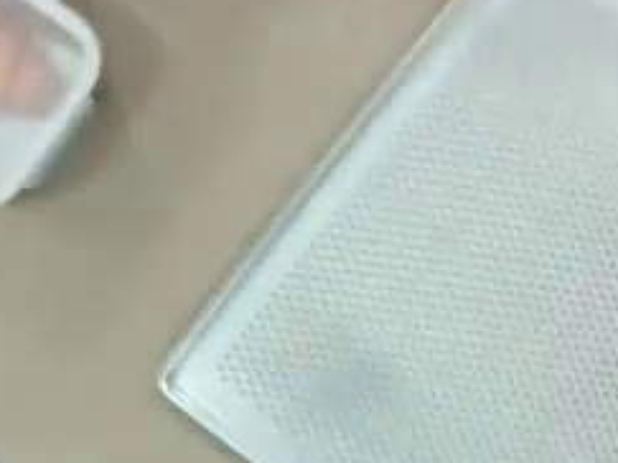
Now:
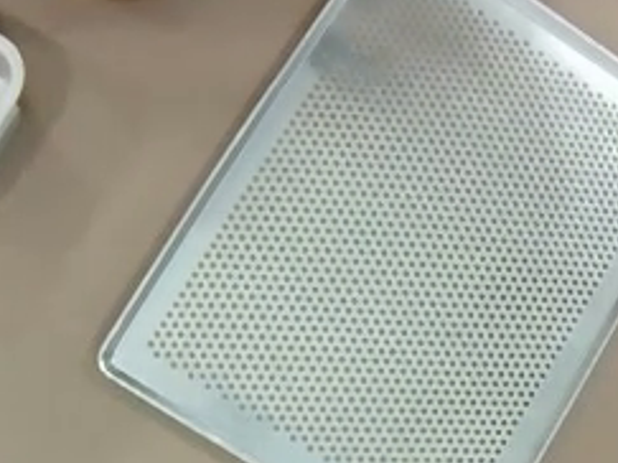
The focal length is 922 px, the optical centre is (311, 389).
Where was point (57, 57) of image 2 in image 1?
[145, 41]
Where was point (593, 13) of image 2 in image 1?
out of view
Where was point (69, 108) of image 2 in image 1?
[153, 98]
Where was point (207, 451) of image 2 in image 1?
out of view
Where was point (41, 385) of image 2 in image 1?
[99, 399]
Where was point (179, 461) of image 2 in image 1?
out of view
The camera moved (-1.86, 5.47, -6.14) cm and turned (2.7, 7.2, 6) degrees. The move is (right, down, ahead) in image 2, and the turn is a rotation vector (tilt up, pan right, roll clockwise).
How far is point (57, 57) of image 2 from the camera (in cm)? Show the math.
In image 1: (145, 41)
Lens distortion: too large to triangulate
Estimated depth: about 61.7 cm
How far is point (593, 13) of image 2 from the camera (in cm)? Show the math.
In image 1: out of view, so can't triangulate
Estimated depth: about 66.2 cm
